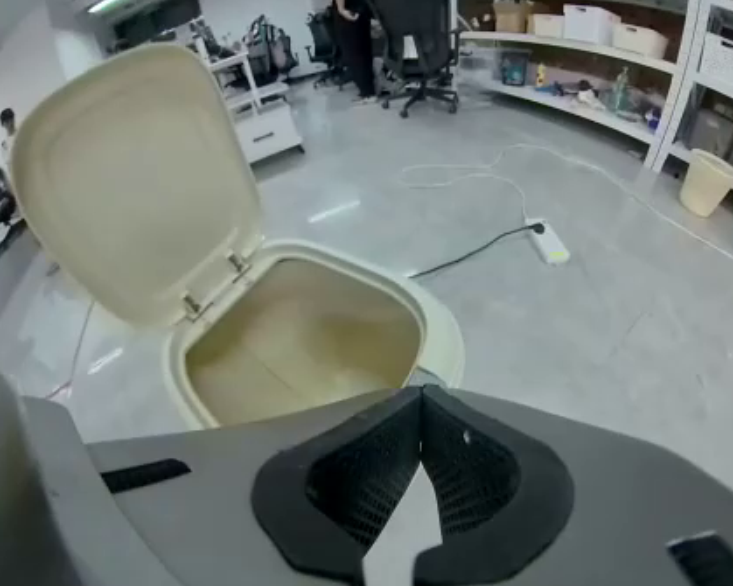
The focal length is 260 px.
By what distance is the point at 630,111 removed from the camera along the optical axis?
0.91 m

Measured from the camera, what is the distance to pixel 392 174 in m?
1.18

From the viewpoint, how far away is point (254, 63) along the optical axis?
2.45 meters

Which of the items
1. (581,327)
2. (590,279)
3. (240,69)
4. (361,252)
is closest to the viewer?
(581,327)

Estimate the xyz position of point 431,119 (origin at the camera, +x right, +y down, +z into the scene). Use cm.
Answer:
(42.8, -125.3, 161.8)

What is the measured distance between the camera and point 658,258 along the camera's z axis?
0.56 metres

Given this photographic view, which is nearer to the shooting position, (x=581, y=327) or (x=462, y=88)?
(x=581, y=327)

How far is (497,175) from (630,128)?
0.99 metres

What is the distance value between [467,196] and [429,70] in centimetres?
124.7

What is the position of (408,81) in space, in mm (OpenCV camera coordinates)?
(249, -1565, 1576)

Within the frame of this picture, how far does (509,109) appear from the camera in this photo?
1602mm

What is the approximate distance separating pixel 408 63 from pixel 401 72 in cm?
8.4

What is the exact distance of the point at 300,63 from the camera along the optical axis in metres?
4.60

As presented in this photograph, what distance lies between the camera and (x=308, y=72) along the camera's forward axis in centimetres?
478.7

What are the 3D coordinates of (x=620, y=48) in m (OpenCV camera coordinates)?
(1.277, -1.289, 0.613)

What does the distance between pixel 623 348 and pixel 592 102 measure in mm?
1684

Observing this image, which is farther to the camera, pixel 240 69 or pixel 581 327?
pixel 240 69

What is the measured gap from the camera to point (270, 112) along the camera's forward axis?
4.339ft

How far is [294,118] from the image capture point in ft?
7.62

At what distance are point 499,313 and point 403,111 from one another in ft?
5.91

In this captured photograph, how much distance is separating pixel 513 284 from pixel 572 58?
2282 mm

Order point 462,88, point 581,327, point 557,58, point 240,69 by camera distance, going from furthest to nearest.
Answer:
point 240,69, point 462,88, point 557,58, point 581,327

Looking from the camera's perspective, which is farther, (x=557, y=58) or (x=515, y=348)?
(x=557, y=58)
